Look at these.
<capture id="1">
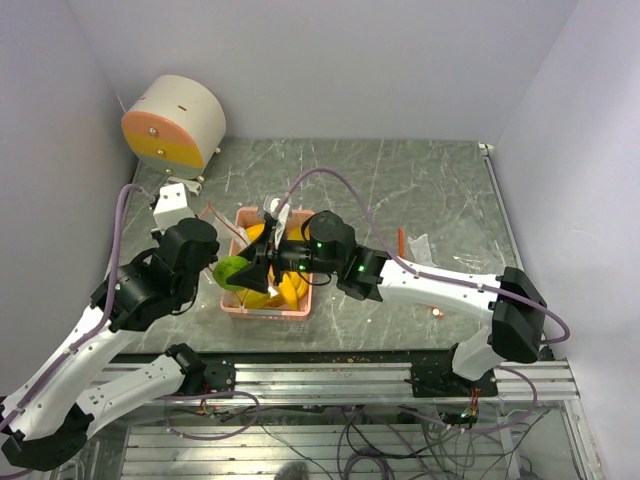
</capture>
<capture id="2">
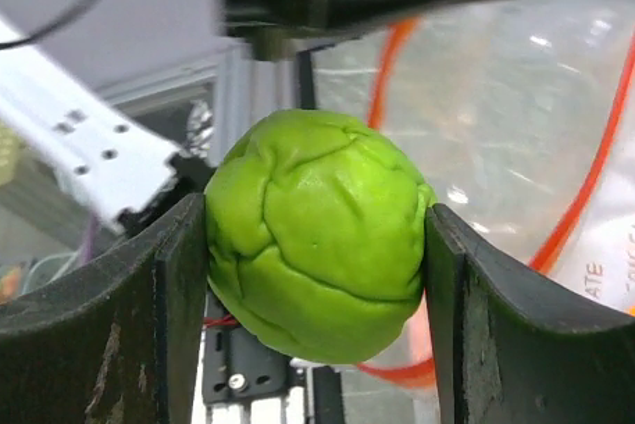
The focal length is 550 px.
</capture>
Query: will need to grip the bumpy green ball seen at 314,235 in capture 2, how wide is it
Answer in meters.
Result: About 0.052 m.
